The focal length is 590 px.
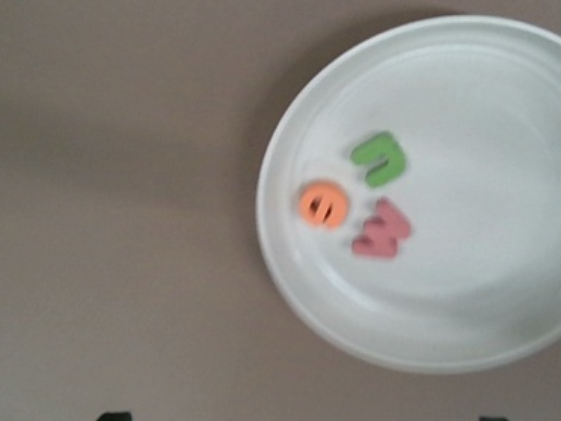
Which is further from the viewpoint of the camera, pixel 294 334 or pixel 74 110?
pixel 294 334

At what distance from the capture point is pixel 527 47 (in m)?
0.257

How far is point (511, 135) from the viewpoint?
0.285 m

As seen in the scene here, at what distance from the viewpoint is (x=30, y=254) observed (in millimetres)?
357

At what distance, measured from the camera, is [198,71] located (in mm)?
298

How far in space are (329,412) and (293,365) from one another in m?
0.046

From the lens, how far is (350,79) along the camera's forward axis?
10.89 inches

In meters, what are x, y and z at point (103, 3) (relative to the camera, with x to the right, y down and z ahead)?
(-0.083, -0.098, 0.289)

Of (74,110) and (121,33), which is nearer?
(121,33)

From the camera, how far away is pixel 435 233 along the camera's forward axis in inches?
12.42

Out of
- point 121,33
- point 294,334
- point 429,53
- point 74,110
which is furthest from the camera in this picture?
point 294,334

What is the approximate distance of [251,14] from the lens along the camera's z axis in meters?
0.283

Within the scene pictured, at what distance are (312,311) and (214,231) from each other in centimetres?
7.1

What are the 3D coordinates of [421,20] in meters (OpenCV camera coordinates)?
(0.067, -0.091, 0.273)

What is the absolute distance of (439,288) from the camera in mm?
331

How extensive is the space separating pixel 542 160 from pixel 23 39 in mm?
267

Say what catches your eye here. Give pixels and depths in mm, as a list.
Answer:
- beige plate (527, 156): 289 mm

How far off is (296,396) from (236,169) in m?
0.161
